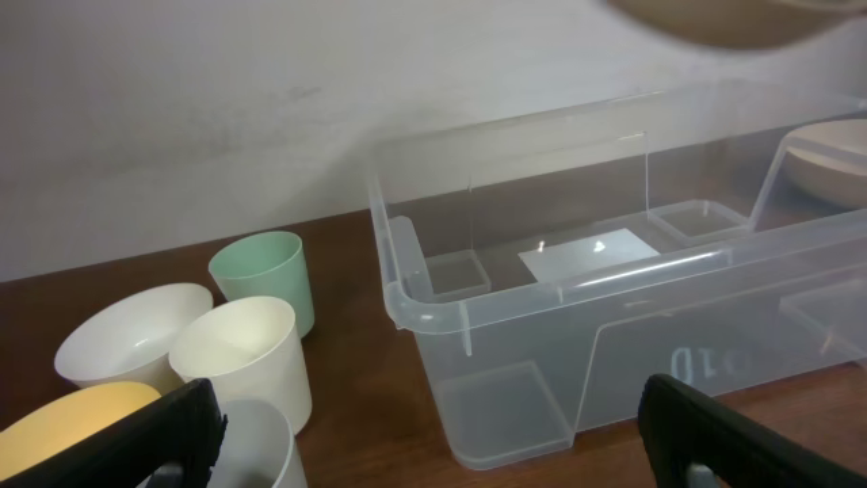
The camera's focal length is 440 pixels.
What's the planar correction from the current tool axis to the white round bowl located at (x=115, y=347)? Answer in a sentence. Shift 0.292 metres left and 0.187 metres down.
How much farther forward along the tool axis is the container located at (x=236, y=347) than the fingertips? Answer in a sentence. It's 0.179 metres.
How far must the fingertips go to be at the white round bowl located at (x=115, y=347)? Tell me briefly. My estimate: 0.423 metres.
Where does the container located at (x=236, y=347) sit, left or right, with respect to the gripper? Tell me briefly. Left, that's it.
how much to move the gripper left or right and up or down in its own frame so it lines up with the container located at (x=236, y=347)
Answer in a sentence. Move the gripper 0.143 metres left and 0.132 metres down.
